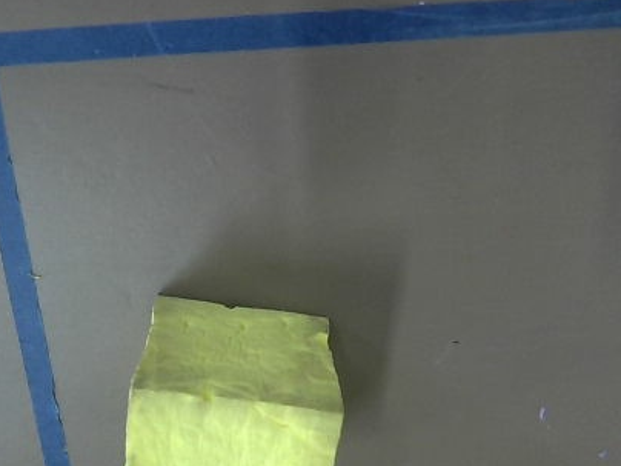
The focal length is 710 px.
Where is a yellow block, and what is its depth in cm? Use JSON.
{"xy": [232, 437], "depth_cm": 20.1}
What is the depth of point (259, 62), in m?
0.208
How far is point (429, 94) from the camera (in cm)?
21.0
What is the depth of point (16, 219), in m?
0.231
